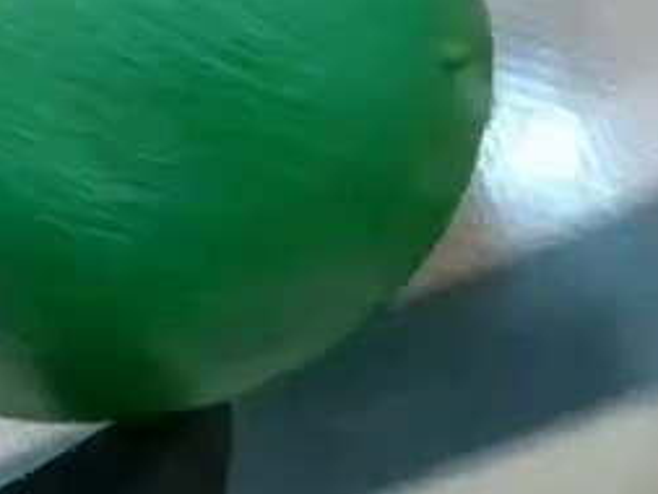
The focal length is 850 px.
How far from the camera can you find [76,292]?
69mm

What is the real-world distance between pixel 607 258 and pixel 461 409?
2.9cm

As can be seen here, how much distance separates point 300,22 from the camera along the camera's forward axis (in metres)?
0.066

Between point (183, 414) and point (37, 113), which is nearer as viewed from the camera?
point (37, 113)

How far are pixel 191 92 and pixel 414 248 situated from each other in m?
0.028

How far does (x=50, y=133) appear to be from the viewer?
0.210 ft

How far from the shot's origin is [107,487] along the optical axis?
7.4cm

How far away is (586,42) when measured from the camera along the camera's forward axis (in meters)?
0.119

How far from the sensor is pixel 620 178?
115 millimetres

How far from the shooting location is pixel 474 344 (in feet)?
0.378

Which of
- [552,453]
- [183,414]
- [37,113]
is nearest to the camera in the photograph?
[37,113]

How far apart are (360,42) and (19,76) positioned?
0.086ft

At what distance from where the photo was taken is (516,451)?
112mm

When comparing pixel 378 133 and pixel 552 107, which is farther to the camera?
pixel 552 107

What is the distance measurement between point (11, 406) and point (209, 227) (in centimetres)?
2.9

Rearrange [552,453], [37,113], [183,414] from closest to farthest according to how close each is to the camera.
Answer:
[37,113]
[183,414]
[552,453]

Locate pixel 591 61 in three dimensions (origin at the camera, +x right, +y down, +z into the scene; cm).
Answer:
(3.7, -2.6, 11.8)

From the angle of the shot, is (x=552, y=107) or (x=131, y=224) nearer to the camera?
(x=131, y=224)

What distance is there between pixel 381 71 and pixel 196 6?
1.6 centimetres

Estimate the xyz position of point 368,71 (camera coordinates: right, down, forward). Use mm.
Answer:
(3, -14, 69)

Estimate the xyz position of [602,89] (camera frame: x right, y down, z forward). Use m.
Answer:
(0.039, -0.022, 0.117)

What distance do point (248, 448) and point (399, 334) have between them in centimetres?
2.7

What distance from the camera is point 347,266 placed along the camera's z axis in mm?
76
